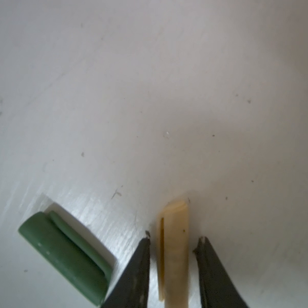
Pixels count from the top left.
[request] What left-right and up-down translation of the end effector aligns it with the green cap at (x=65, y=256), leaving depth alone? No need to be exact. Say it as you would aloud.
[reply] six centimetres left, then zero centimetres down
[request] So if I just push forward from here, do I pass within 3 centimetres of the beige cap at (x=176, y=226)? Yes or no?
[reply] yes
